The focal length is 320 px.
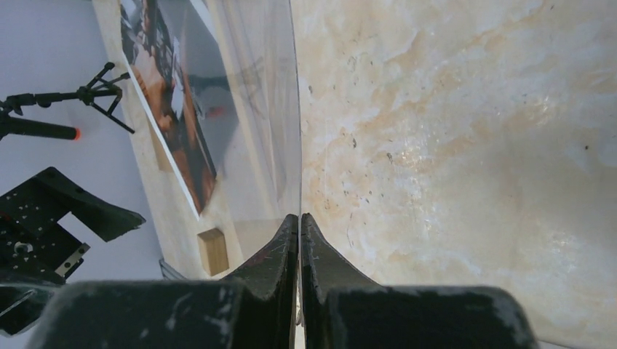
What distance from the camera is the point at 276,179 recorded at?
0.309 metres

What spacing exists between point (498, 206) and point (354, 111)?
0.339 ft

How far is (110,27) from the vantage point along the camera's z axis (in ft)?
2.217

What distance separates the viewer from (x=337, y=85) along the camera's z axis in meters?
0.218

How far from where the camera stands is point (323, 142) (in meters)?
0.244

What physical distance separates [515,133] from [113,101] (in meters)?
0.785

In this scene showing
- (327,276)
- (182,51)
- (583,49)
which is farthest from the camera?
(182,51)

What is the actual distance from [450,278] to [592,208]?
8.3 cm

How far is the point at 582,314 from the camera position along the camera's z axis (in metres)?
0.140

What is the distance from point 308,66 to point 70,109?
2.580ft

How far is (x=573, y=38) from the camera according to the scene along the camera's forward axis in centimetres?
12.0

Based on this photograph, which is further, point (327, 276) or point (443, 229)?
point (443, 229)

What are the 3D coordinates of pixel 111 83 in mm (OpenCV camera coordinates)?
(-402, -191, 636)

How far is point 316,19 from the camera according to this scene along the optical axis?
0.218 m

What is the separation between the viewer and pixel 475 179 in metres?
0.162

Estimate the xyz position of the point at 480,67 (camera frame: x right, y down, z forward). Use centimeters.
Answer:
(8.1, -5.1, 14.7)

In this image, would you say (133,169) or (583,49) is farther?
(133,169)
